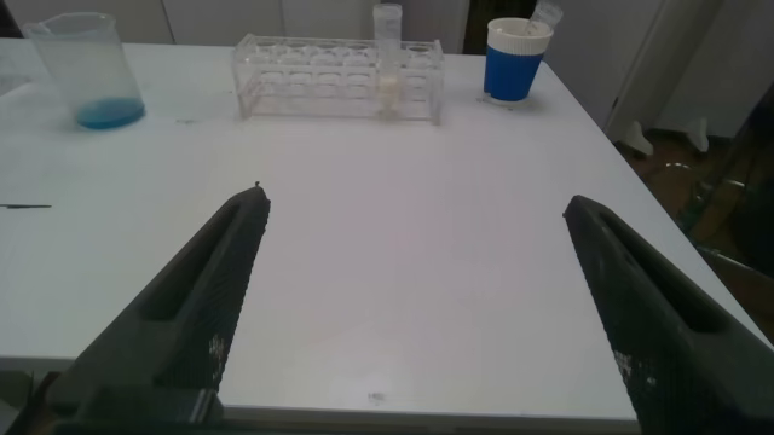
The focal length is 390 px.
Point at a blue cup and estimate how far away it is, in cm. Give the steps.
Location: (517, 46)
Edges: (486, 58), (540, 63)
Size in the image = √((540 - 486)² + (63 - 58)²) = 54 px
True size ≈ 6.5 cm
Distance = focal length × true size / size in the image = 390 × 6.5 / 54 = 46.9 cm
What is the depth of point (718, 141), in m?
1.734
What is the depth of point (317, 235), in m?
0.322
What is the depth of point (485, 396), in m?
0.224
